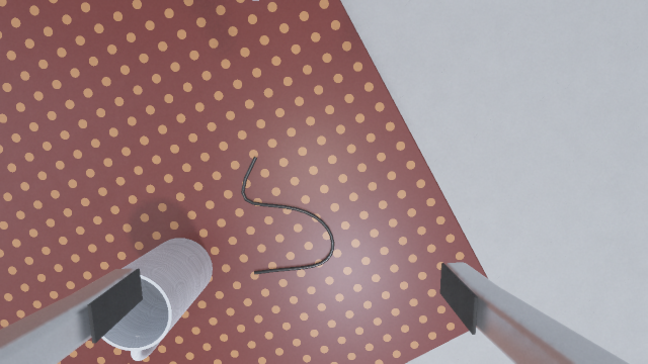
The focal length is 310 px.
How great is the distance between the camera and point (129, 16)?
1.169 feet

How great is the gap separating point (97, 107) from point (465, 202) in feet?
3.510

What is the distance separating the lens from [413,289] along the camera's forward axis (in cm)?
39.8

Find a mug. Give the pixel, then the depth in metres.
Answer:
(178,285), 0.311 metres

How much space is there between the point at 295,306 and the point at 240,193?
0.539 ft

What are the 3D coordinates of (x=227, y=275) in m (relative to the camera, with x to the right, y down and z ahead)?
(-0.125, 0.121, 0.396)

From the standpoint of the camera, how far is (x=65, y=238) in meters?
0.390

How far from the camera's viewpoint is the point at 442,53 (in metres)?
1.026

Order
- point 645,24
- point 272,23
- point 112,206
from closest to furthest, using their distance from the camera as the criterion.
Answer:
1. point 272,23
2. point 112,206
3. point 645,24

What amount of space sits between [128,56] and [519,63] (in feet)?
3.735

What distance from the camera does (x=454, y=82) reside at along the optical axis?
1.038 m

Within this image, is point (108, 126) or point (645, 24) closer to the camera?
point (108, 126)

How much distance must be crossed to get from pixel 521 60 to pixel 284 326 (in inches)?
44.18

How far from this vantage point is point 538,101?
1045mm

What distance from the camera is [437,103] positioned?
104.7cm

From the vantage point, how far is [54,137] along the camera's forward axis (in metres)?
0.374

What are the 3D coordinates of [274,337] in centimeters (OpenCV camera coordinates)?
(-6.5, 20.6, 40.7)
